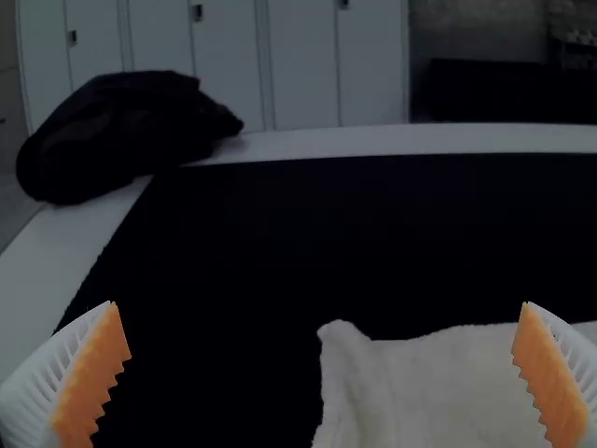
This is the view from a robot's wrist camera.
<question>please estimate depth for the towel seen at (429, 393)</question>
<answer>about 35.3 cm</answer>
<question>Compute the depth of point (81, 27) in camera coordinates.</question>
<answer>about 312.4 cm</answer>
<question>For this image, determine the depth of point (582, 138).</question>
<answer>about 104.8 cm</answer>
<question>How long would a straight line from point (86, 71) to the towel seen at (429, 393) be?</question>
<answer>about 374.7 cm</answer>
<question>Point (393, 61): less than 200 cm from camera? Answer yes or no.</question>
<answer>no</answer>
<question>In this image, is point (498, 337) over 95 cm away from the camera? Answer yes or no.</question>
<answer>no</answer>
